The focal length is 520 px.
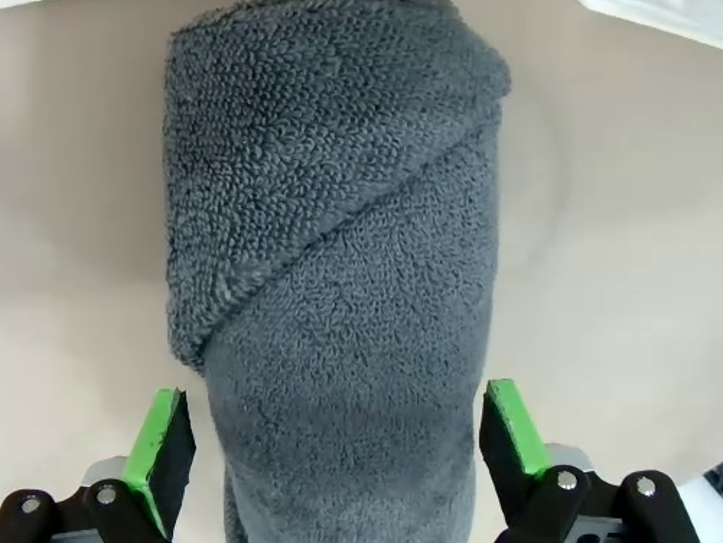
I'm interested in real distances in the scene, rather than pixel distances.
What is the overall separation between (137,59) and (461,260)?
4.28 inches

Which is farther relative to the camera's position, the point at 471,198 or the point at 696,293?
the point at 696,293

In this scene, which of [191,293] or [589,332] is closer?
[191,293]

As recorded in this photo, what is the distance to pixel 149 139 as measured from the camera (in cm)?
14.6

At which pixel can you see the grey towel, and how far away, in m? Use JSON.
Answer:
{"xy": [329, 289], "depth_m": 0.109}

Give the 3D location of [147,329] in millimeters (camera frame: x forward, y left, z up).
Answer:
(165, 71, -20)

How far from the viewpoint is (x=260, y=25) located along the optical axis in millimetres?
96

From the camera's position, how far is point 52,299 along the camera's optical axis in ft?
0.494

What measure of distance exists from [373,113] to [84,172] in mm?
96

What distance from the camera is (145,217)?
15.3cm

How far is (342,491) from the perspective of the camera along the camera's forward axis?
0.125m

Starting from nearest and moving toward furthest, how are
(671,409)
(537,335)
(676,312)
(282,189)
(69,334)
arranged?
(282,189), (69,334), (537,335), (676,312), (671,409)

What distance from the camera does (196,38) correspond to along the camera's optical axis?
10.0 centimetres

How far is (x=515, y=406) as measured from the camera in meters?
0.123

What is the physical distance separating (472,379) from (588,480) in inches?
1.64

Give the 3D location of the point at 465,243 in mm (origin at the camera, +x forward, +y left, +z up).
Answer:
(116, -23, 6)

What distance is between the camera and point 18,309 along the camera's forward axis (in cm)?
14.7

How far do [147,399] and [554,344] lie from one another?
0.172 metres
